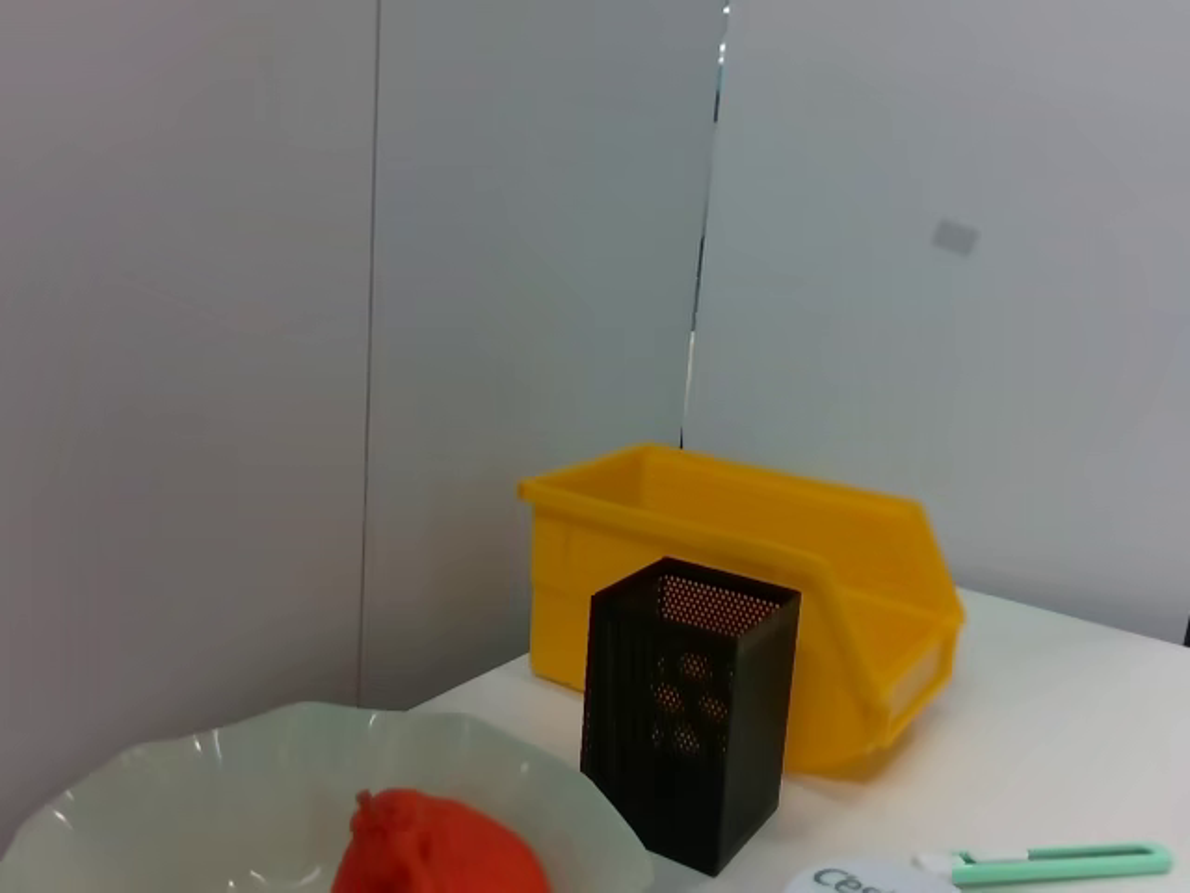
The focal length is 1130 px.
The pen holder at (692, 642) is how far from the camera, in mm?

Depth: 461 mm.

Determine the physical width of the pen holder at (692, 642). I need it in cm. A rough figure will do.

9 cm, roughly.

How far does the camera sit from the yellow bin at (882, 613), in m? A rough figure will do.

0.64 m.

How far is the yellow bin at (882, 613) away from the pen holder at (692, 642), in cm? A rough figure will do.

~22 cm

